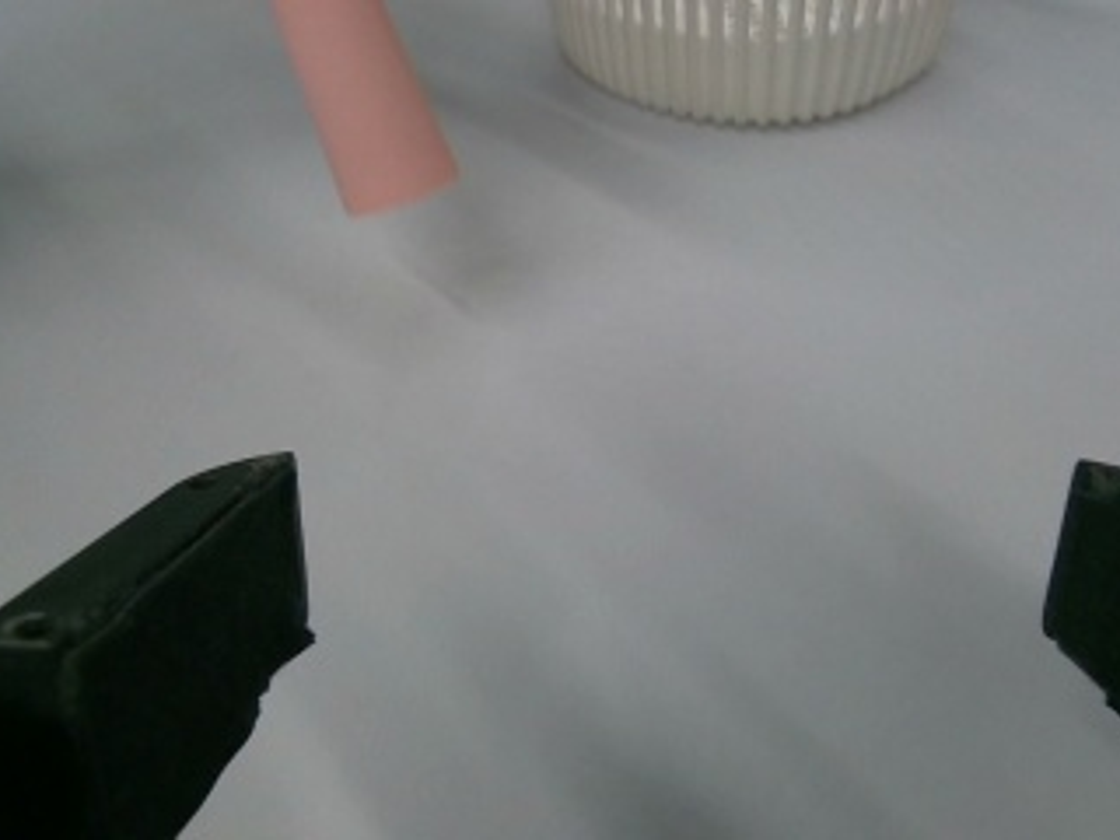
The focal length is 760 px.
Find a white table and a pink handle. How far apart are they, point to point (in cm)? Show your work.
White table: pixel (698, 456), depth ≈ 17.3 cm
Pink handle: pixel (369, 110), depth ≈ 17.1 cm
Offset in the image plane ≈ 10.8 cm
Depth offset = 17.3 - 17.1 = 0.2 cm
Distance = √(offset in the image plane² + depth offset²) = √(10.8² + 0.2²) = 10.8 cm
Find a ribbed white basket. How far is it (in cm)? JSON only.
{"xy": [750, 54], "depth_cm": 23.2}
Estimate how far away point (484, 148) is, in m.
0.263
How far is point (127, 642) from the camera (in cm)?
6.0
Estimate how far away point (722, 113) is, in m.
0.251
